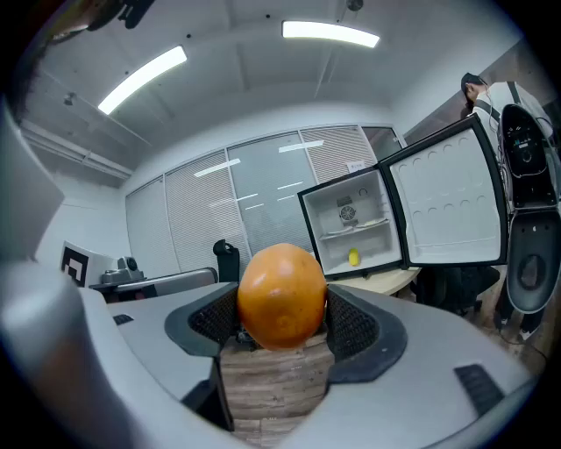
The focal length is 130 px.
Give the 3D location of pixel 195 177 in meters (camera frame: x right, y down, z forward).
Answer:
(-1.231, -0.624, 1.630)

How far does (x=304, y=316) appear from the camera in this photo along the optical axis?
7.0cm

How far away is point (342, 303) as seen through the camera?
66mm

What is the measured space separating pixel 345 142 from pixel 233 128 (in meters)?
1.725

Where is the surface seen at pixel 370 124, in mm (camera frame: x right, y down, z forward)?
(1562, -1713, 1777)

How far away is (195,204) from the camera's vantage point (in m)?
1.601

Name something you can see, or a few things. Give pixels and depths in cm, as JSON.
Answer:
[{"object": "fruit", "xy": [281, 296], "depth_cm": 7.0}]

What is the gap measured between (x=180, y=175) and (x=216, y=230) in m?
1.037

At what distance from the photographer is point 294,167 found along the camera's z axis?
168.4 centimetres

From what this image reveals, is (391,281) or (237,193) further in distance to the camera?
(237,193)

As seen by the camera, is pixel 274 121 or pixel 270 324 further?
pixel 274 121

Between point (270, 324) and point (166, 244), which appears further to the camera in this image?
point (166, 244)

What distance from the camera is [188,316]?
0.042 m

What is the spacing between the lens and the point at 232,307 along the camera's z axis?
78 mm

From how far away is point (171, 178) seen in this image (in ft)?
5.311

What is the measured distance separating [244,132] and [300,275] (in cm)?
218.1

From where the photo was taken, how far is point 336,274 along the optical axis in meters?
0.588

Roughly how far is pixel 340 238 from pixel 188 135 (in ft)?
8.548
